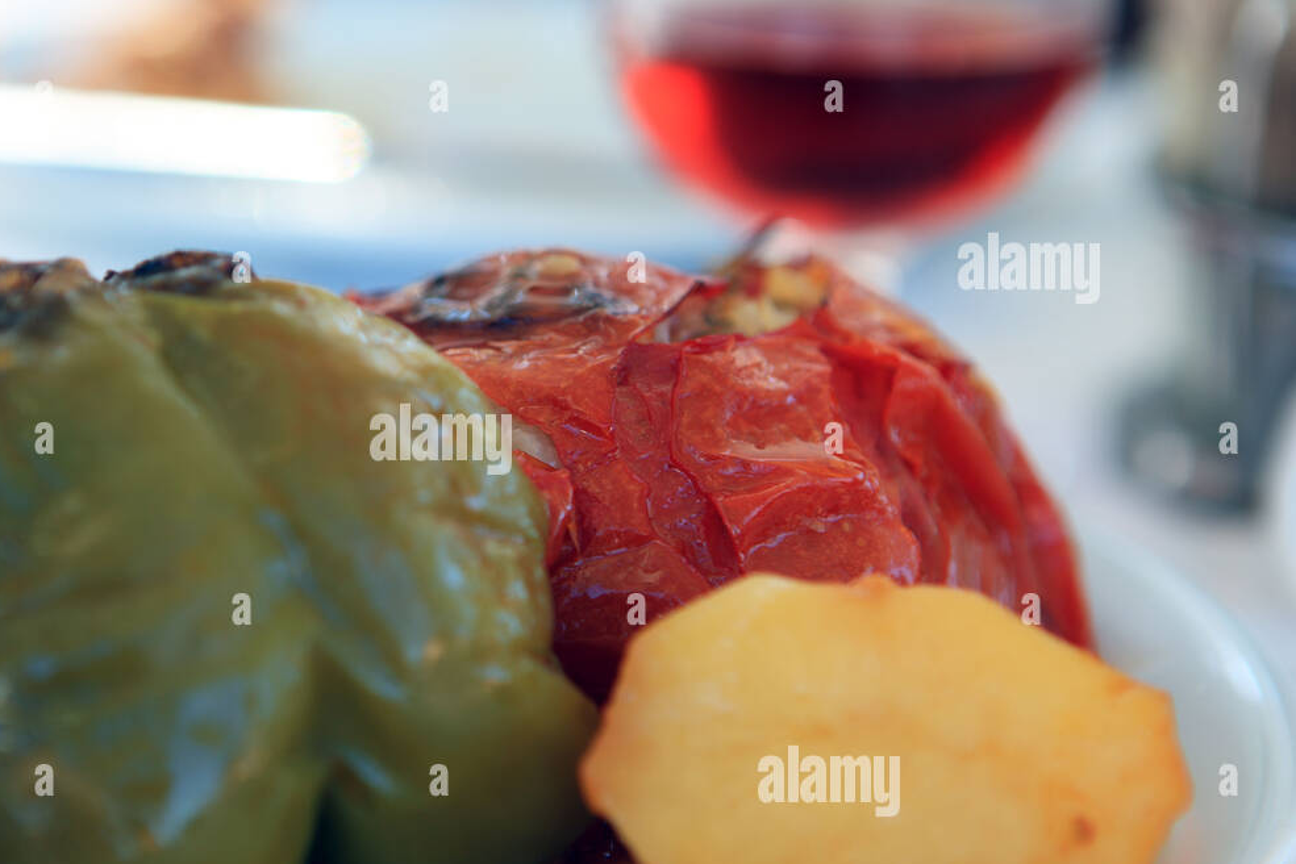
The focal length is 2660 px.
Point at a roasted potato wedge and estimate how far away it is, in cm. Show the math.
Pixel: (884, 776)
Endpoints: (596, 741), (1182, 806)
Span in pixels = √((1182 - 596)² + (806 - 741)²) = 590 px
Physical span ≈ 5.2 cm
Depth = focal length × physical span / span in pixels = 2660 × 5.2 / 590 = 23.4 cm
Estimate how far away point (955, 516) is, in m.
0.28
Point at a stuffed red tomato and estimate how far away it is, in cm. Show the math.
Pixel: (738, 441)
Endpoints: (365, 303), (1067, 538)
Span in pixels = √((1067 - 365)² + (538 - 303)²) = 740 px
Physical span ≈ 7.5 cm
Depth = focal length × physical span / span in pixels = 2660 × 7.5 / 740 = 27.0 cm
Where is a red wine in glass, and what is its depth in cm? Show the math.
Pixel: (891, 100)
Endpoints: (630, 107), (1090, 66)
Span in pixels = √((1090 - 630)² + (107 - 66)²) = 462 px
Physical span ≈ 7.3 cm
Depth = focal length × physical span / span in pixels = 2660 × 7.3 / 462 = 42.0 cm
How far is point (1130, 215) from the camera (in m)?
0.54
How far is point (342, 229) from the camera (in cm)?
43.9
